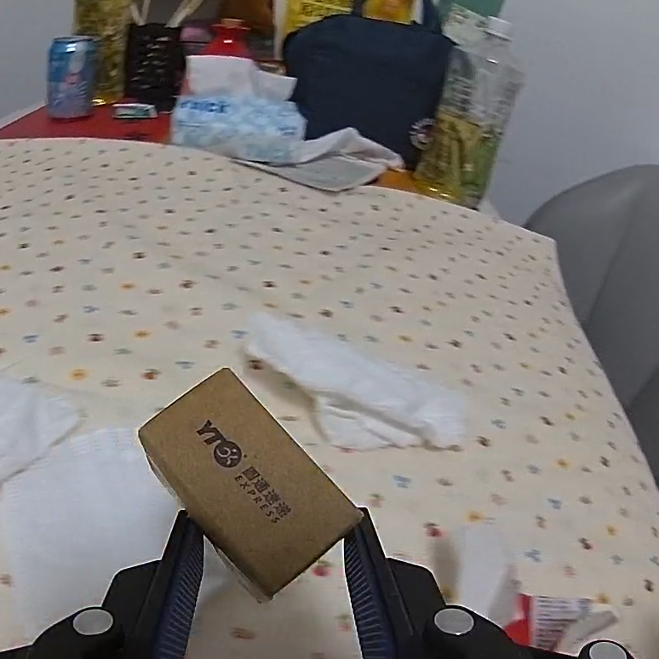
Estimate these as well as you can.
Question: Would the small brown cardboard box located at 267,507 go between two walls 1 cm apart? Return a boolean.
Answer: False

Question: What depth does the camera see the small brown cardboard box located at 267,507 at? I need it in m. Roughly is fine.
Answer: Around 0.10 m

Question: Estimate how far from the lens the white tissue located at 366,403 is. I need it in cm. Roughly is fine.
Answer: Around 24 cm

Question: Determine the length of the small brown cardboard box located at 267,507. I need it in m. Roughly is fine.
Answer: Around 0.05 m

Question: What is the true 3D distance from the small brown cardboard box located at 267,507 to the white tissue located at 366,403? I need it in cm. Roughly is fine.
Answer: Around 14 cm

